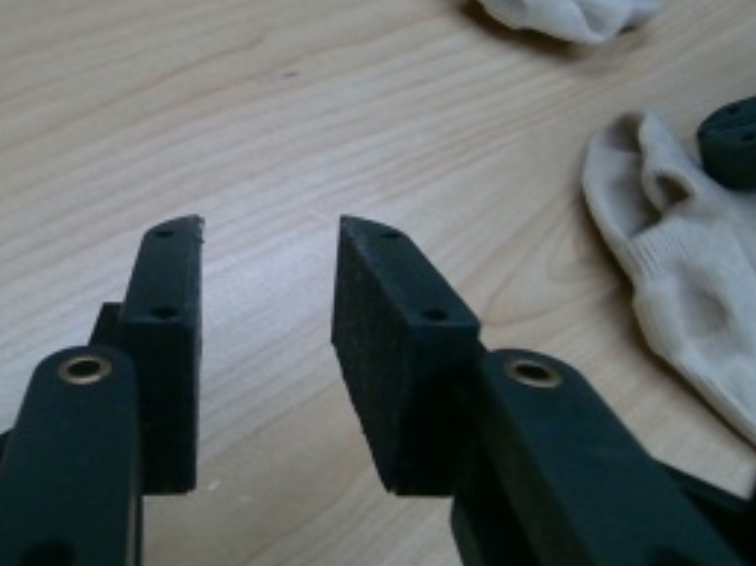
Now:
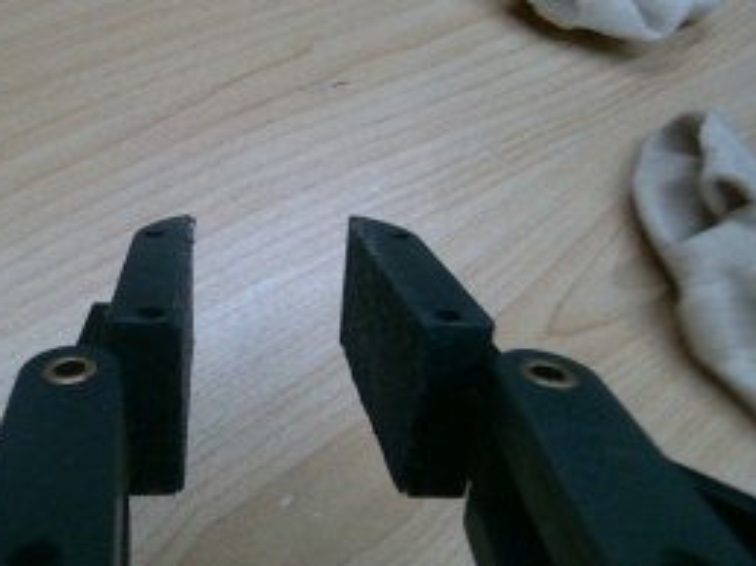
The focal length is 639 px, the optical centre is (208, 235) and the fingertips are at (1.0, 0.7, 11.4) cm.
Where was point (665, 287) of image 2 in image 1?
[614, 281]
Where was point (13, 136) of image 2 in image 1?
out of view
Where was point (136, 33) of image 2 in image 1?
[87, 17]
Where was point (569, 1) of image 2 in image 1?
[517, 1]
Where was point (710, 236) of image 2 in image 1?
[658, 231]
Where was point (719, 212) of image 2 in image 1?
[661, 206]
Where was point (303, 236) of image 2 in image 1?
[245, 223]
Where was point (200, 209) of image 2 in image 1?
[143, 194]
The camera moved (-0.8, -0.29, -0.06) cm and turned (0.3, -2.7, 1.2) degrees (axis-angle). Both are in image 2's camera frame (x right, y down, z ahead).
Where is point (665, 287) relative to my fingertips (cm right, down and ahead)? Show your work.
Same point in image 1: (614, 281)
Lens distortion: small
With the camera's turn undone = (614, 281) rotated by (-0.3, 2.7, -1.2) degrees = (659, 277)
Shift in y = 277 - 287 = -10 px
Pixels from centre = 277 - 235 = 42 px
Depth = (focal length * move down - pixels from centre * move ahead) / shift = (639 * (-0.29) - 42 * (-0.06)) / (-10) = (-185.31 - (-2.52)) / (-10) = -182.79 / (-10) = 18.3 cm
Right of the camera ~ 13.3 cm
Down from the camera ~ 1.5 cm
Offset = (right, down, depth) - fingertips = (13.3, 1.5, 18.3) - (1.0, 0.7, 11.4) = (12.3, 0.8, 6.9) cm
Between the fingers? no
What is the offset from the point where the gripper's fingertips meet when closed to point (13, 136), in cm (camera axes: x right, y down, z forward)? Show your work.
Same point in image 1: out of view, so can't triangulate
Depth ~ 19.9 cm
Right of the camera = (x - centre x) * depth / focal length = (13 - 208) * 19.9 / 639 = -6.1 cm
Down from the camera = (y - centre y) * depth / focal length = (136 - 235) * 19.9 / 639 = -3.1 cm
Offset = (right, down, depth) - fingertips = (-6.1, -3.1, 19.9) - (1.0, 0.7, 11.4) = (-7.1, -3.8, 8.5) cm
Between the fingers? no
